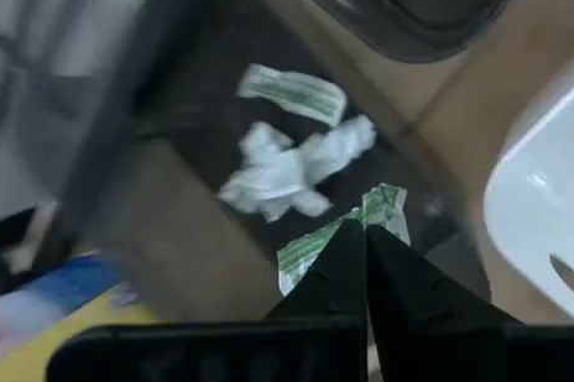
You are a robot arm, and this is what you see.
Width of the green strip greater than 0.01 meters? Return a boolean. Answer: true
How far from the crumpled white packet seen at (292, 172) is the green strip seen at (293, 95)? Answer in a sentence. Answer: Measured point to point, the green strip and the crumpled white packet are 0.043 meters apart.
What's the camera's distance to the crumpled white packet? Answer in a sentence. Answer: In camera coordinates, the crumpled white packet has a depth of 0.229 meters.
